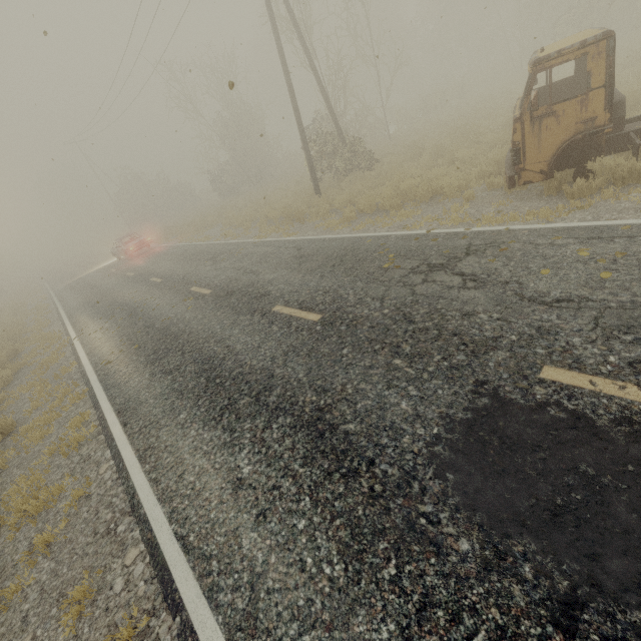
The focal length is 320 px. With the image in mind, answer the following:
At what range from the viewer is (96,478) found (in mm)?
5016

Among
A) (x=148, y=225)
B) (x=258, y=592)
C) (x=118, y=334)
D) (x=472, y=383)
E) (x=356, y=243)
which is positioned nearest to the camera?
(x=258, y=592)

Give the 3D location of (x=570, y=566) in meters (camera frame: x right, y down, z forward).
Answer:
(1.63, 1.61, 2.09)

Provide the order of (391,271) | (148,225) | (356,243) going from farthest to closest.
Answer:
(148,225), (356,243), (391,271)

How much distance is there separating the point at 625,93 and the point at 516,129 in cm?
621

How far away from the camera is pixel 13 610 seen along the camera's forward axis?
3.70m

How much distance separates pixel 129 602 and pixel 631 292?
639cm

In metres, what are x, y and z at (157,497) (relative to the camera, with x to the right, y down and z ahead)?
(-2.05, 2.22, 4.03)

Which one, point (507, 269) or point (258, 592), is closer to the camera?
point (258, 592)

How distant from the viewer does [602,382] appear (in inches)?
117

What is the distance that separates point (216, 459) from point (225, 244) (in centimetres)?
1217

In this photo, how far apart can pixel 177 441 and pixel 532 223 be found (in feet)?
24.1

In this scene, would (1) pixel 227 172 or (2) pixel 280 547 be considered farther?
(1) pixel 227 172

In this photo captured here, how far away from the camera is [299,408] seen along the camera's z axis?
13.8ft

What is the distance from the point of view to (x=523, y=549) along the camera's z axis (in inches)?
88.7

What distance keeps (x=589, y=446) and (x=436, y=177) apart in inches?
384

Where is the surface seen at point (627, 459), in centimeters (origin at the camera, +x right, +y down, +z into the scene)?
(232, 105, 243)

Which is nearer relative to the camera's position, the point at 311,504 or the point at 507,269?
the point at 311,504

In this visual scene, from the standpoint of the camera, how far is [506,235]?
5941 millimetres

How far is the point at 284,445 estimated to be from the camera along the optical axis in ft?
12.6

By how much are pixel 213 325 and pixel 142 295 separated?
6640mm

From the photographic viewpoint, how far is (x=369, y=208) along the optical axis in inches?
420

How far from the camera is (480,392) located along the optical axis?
337cm
